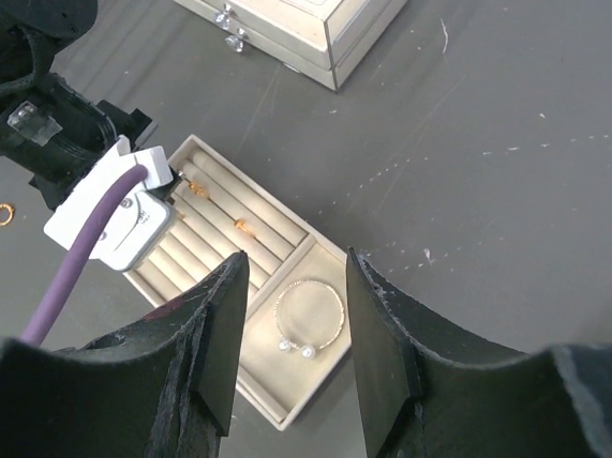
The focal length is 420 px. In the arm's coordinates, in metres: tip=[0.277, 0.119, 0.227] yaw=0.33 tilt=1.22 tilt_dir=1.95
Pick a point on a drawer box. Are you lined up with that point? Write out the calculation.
Drawer box: pixel (229, 214)
Where the gripper would land if lowered vertically: (335, 314)
Offset right in the image ≈ -0.092 m
Offset up in the image ≈ 0.086 m
Image right, in the arm's axes = (cos(yaw), sin(yaw)) = (cos(0.33), sin(0.33)) = (0.946, 0.324)
Image up, in the arm's axes = (-sin(yaw), cos(yaw)) = (-0.324, 0.946)
Move = offset right · image right + offset up · image up = -0.092 · (0.946, 0.324) + 0.086 · (-0.324, 0.946) = (-0.115, 0.052) m
Target = tip + move = (0.277, 0.119) + (-0.115, 0.052) = (0.162, 0.171) m
Length of the move = √((-0.115)² + 0.052²) = 0.126 m
Lined up (within 0.02 m)? 0.126 ≥ 0.02, so no
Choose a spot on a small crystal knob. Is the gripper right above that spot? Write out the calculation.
Small crystal knob: pixel (223, 19)
Where the gripper would land if lowered vertically: (335, 314)
Offset right in the image ≈ -0.096 m
Offset up in the image ≈ 0.265 m
Image right, in the arm's axes = (cos(yaw), sin(yaw)) = (cos(0.33), sin(0.33)) = (0.946, 0.324)
Image up, in the arm's axes = (-sin(yaw), cos(yaw)) = (-0.324, 0.946)
Move = offset right · image right + offset up · image up = -0.096 · (0.946, 0.324) + 0.265 · (-0.324, 0.946) = (-0.177, 0.220) m
Target = tip + move = (0.277, 0.119) + (-0.177, 0.220) = (0.100, 0.339) m
Length of the move = √((-0.177)² + 0.220²) = 0.282 m
Lined up (within 0.02 m)? 0.282 ≥ 0.02, so no
